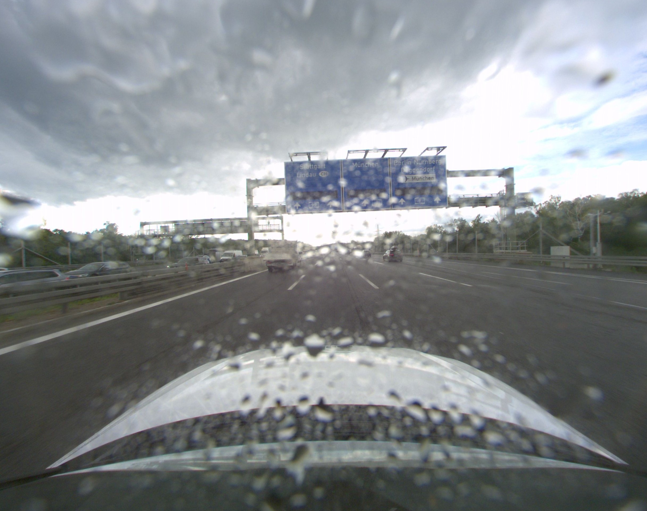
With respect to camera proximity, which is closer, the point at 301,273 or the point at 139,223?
the point at 301,273

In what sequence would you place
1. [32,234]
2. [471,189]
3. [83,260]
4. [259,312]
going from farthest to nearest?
[83,260]
[32,234]
[471,189]
[259,312]

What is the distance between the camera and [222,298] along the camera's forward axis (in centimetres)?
894

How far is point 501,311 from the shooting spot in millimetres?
6070

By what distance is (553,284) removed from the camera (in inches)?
403

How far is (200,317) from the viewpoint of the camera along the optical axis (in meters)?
6.27

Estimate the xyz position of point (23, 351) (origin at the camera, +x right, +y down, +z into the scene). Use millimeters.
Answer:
(-5028, 1582, 4454)

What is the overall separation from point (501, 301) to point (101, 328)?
10019mm

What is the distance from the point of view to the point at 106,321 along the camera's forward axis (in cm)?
614

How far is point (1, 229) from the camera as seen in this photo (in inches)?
2517

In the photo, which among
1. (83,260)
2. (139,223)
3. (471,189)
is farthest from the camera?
(83,260)

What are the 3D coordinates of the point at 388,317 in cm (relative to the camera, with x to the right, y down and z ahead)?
(146, 138, 583)

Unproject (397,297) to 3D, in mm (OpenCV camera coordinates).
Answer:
(2331, 1315, 8114)

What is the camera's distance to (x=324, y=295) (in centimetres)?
888

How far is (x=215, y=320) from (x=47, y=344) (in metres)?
2.78

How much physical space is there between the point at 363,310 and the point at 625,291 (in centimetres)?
892

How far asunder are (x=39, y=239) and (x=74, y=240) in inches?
347

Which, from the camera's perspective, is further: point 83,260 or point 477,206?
point 83,260

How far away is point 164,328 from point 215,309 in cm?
192

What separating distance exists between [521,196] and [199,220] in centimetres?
5013

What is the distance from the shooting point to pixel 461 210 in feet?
85.3

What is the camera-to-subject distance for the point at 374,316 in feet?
19.9

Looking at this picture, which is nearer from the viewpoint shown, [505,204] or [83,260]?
[505,204]
